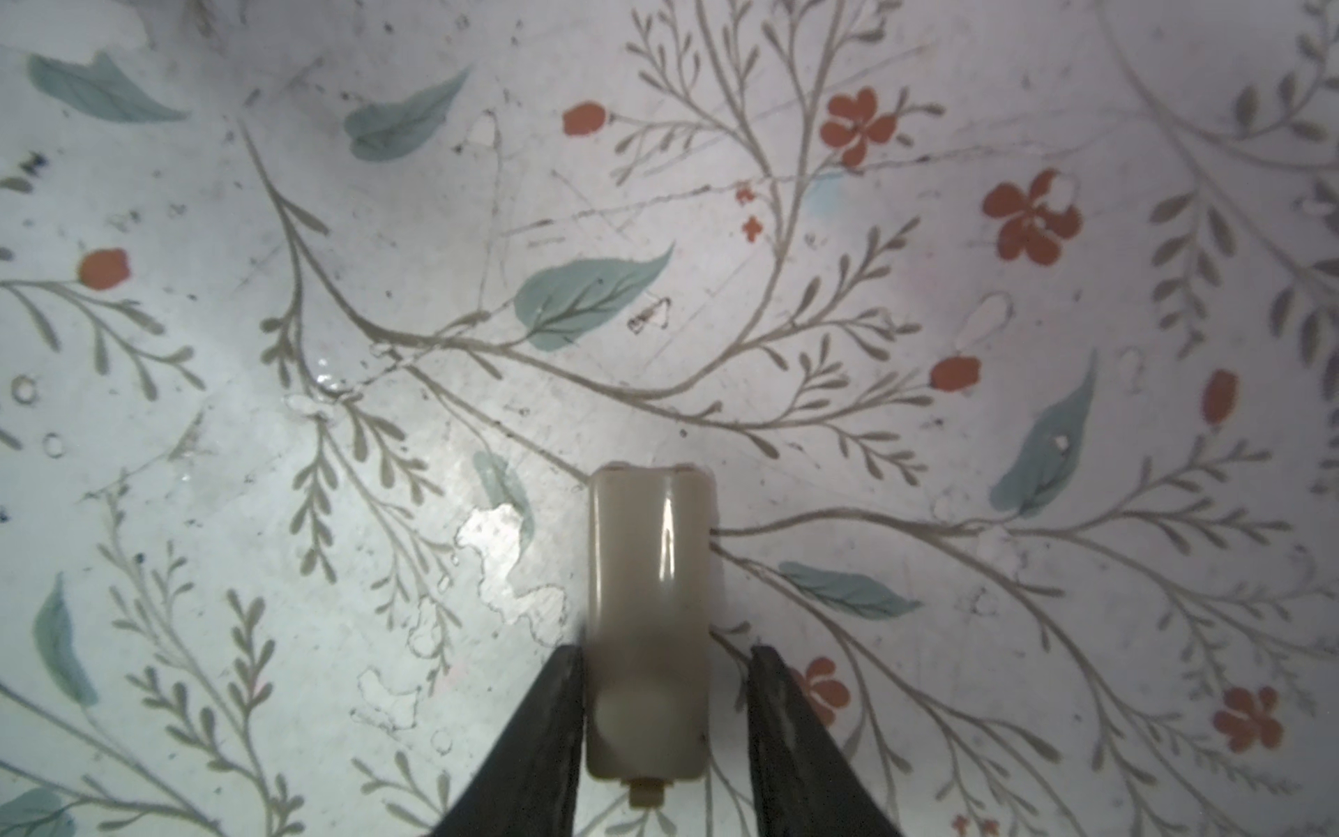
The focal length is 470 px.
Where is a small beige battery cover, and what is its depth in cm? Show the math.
Location: (653, 507)
Opposite edges: (586, 634), (709, 637)
Apparent size = √((709 - 586)² + (637 - 634)²) = 123 px
Actual size ≈ 2.3 cm
Distance = focal length × actual size / apparent size = 470 × 2.3 / 123 = 8.8 cm
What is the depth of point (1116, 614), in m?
0.093
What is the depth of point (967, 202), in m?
0.086
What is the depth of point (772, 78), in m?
0.085
